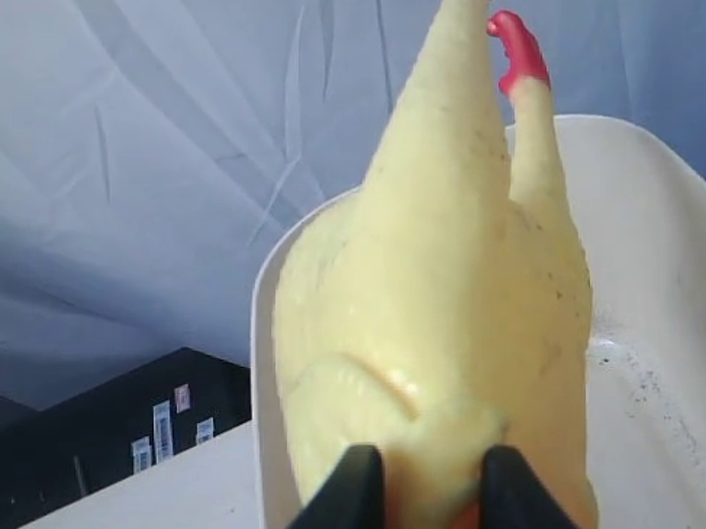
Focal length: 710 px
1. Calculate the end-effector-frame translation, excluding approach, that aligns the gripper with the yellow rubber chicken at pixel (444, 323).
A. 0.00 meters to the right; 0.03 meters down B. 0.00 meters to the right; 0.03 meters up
B
